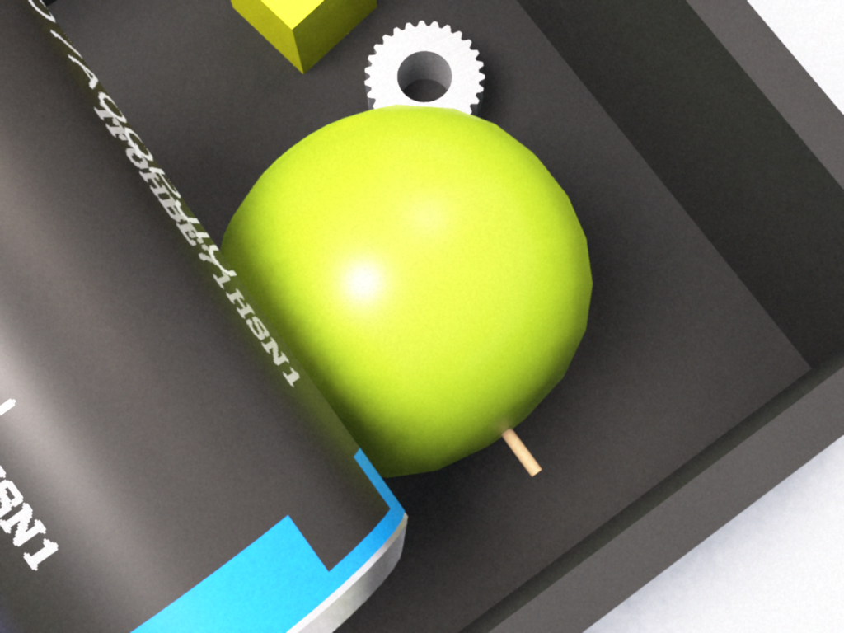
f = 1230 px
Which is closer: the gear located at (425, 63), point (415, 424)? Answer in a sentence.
Looking at the gear located at (425, 63) and point (415, 424), the camera sits closer to point (415, 424).

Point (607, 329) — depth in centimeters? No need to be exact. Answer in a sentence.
The estimated depth of point (607, 329) from the camera is 29 centimetres.

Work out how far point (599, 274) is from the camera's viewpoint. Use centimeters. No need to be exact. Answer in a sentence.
The estimated depth of point (599, 274) from the camera is 29 centimetres.

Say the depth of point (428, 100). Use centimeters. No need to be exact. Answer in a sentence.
The distance between the camera and point (428, 100) comes out to 30 centimetres.

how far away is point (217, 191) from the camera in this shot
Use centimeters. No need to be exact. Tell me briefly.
Point (217, 191) appears at a camera distance of 30 centimetres.

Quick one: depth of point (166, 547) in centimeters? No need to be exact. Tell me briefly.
Point (166, 547) appears at a camera distance of 17 centimetres.

